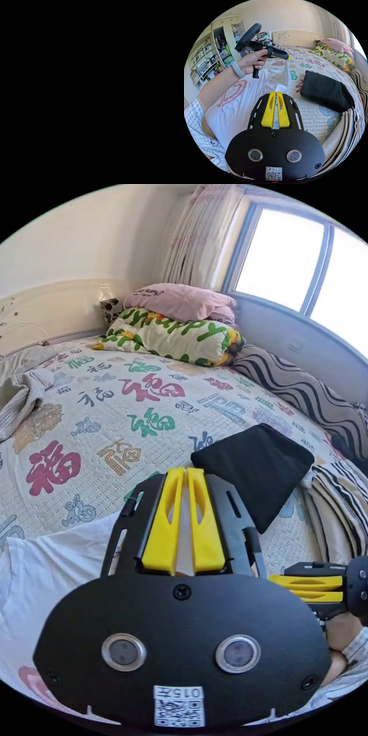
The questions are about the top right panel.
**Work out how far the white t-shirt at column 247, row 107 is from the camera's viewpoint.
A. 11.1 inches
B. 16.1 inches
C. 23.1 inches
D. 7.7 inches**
D.

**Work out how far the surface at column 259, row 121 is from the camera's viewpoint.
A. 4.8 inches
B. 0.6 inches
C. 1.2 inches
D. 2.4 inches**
D.

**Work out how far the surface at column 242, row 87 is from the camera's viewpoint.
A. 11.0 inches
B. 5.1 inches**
A.

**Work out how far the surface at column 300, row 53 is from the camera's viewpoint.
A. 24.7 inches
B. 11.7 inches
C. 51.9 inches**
A.

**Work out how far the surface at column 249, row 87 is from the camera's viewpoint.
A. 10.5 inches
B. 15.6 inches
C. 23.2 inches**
A.

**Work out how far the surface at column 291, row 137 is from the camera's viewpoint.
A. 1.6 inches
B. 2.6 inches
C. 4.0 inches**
A.

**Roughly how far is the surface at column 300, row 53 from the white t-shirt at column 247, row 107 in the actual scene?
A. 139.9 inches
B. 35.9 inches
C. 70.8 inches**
B.

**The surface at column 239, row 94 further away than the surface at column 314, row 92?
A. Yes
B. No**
A.

